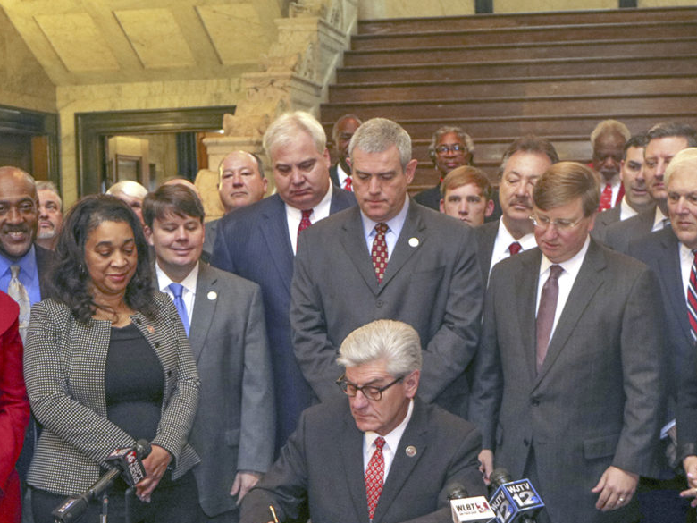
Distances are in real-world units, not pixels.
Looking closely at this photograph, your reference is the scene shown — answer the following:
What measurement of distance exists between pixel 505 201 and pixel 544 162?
280 millimetres

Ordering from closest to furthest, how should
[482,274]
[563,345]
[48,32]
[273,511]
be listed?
[273,511], [563,345], [482,274], [48,32]

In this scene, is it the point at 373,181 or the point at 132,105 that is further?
the point at 132,105

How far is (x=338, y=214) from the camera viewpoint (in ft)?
15.1

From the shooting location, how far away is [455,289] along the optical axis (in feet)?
14.5

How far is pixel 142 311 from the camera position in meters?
4.12

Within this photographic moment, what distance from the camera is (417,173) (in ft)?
35.5

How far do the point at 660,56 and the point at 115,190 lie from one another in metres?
7.22

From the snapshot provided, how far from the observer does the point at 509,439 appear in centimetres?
421

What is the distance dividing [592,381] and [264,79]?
7284 millimetres

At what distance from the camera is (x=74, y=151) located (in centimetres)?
1361

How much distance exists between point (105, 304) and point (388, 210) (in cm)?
111

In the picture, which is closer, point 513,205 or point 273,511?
point 273,511

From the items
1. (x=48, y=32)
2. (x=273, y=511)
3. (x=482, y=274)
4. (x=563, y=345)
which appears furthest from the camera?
(x=48, y=32)

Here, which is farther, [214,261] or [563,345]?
[214,261]

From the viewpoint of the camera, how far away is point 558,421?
4.10 m

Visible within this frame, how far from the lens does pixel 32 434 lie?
4.51 meters

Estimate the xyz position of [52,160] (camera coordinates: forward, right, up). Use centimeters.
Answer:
(1347, -341, 116)

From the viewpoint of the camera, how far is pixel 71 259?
4100 mm

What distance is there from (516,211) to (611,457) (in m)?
1.32

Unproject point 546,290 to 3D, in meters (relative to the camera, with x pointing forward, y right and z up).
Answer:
(4.25, 0.72, -0.10)

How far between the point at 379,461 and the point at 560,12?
10300 mm

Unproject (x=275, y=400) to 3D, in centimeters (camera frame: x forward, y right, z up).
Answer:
(474, -30, -56)
